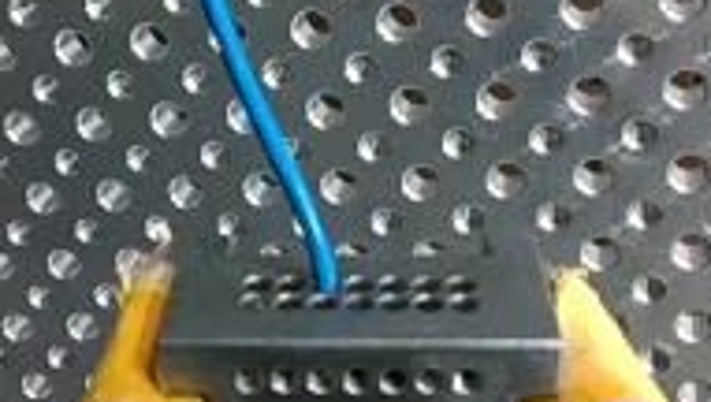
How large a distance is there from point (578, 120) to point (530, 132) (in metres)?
0.011

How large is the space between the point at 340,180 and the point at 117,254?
6.6cm

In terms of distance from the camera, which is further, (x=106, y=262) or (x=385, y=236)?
(x=106, y=262)

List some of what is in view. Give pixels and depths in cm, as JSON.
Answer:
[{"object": "connector", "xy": [348, 314], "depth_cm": 11.8}]

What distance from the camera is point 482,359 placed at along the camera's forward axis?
4.50 inches

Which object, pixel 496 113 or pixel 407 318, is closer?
pixel 407 318

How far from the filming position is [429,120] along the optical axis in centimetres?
25.6

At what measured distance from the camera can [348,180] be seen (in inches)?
10.70

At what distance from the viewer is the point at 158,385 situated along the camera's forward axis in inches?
4.62

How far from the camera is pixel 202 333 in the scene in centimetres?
11.6

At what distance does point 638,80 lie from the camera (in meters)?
0.241

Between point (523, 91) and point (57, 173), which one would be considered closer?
point (523, 91)

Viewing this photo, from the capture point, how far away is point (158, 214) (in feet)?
0.934

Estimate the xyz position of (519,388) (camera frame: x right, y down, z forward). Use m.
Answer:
(0.017, 0.019, 0.116)

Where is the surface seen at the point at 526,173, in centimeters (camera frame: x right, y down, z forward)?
(3.9, -0.6, 25.7)

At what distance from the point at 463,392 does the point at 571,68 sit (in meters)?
0.141

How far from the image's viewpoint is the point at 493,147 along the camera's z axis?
25.6 cm

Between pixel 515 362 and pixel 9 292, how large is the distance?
0.223 metres
